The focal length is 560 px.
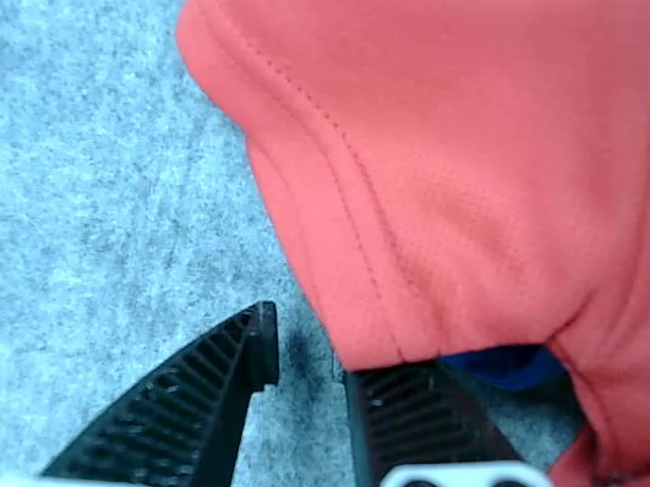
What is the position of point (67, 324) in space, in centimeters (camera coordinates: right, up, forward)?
(-6.6, -2.1, 14.1)

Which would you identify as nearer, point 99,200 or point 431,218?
point 431,218

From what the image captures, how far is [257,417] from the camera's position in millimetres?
134

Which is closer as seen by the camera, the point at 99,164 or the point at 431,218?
the point at 431,218

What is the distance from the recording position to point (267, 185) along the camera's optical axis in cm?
10.2

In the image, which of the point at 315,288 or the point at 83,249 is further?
the point at 83,249

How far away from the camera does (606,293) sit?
82 millimetres

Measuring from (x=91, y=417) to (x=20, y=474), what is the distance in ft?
0.080

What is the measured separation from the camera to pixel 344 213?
3.67 inches

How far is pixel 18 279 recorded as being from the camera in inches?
5.62

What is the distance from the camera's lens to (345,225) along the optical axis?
93 millimetres

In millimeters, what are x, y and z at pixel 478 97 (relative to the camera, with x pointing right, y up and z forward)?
(23, 22, 85)

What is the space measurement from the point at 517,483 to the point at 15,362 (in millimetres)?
125

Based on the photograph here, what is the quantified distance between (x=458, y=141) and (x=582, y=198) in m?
0.019

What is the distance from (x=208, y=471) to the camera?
8.6 cm

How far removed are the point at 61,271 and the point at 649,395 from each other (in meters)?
0.129

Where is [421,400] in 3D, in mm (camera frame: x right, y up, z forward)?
(16, -26, 93)

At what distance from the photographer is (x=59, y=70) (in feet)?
0.469

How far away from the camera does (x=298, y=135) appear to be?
98 millimetres

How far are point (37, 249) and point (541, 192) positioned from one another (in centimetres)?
12.2

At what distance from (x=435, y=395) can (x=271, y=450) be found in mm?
56
